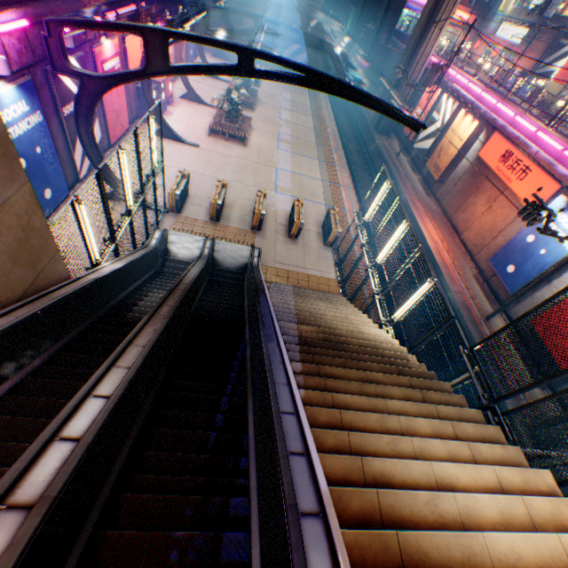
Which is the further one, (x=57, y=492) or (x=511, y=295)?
(x=511, y=295)

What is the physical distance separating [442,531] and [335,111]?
133 feet

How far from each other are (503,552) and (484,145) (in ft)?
73.8

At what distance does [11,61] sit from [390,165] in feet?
81.3

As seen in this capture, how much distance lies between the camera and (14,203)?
425cm

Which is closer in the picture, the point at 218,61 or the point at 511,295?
the point at 511,295

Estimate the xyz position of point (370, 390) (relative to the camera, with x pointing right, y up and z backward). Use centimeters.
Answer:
(163, -202, -536)

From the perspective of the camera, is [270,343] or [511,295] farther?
[511,295]

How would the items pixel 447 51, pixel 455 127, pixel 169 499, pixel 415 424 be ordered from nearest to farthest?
pixel 169 499
pixel 415 424
pixel 455 127
pixel 447 51

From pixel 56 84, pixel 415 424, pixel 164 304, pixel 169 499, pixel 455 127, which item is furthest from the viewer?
pixel 455 127

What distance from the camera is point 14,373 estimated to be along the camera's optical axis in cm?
417

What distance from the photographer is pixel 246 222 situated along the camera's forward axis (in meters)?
14.8

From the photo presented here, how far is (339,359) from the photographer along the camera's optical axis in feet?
20.5

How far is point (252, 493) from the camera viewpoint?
311 cm

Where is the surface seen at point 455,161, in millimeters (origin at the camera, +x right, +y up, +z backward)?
(12831, 9117, -21219)

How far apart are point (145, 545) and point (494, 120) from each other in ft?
81.9

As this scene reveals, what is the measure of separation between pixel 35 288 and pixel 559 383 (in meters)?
18.5

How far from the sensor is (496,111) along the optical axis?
18.8 m

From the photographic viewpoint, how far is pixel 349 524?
2.96 metres

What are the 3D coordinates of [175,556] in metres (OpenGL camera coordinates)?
(-1.00, -2.50, -2.60)

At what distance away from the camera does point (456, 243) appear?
19359 mm

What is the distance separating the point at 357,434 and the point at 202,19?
18.1 metres

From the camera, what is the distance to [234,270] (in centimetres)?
1245
